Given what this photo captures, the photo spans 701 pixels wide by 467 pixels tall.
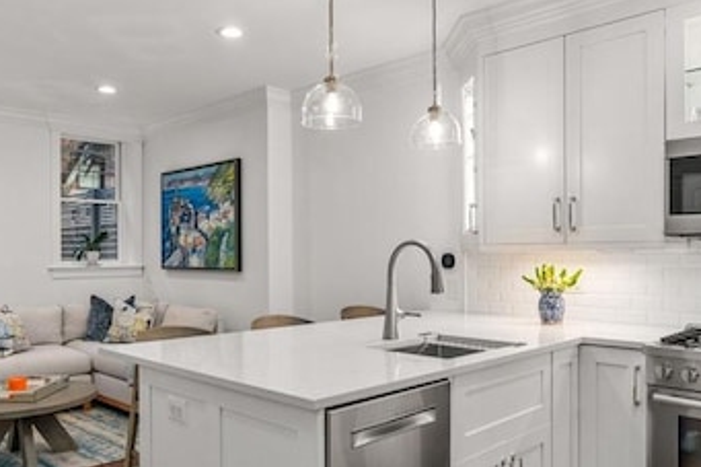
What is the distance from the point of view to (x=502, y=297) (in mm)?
4070

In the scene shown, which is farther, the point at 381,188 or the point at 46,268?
the point at 46,268

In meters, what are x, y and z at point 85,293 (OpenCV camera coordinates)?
(-2.68, 0.60, 6.30)

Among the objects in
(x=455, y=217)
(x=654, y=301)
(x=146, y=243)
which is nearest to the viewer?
(x=654, y=301)

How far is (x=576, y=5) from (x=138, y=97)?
3644mm

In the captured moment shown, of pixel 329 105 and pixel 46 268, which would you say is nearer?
pixel 329 105

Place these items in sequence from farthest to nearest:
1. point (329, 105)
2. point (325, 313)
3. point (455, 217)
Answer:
point (325, 313), point (455, 217), point (329, 105)

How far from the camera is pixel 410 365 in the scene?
2.23 m

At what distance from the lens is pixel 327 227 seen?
205 inches

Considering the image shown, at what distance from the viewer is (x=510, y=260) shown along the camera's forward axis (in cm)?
404

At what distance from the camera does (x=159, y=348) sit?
7.98 ft

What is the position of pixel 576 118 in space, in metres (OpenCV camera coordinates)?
(1.14, -0.58, 3.44)

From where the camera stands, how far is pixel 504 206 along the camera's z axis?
3.70 m

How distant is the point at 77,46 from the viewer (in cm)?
411

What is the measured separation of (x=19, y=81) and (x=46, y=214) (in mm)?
1563

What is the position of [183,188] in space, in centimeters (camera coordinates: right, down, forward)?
(-162, -43, 617)

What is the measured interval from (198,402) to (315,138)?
3517 mm

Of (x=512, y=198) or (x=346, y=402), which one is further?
(x=512, y=198)

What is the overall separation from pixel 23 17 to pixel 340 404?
307cm

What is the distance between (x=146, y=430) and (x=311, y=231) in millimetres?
3172

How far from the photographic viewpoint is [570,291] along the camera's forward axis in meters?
3.80

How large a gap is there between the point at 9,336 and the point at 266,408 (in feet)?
13.5

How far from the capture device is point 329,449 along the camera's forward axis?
176 centimetres
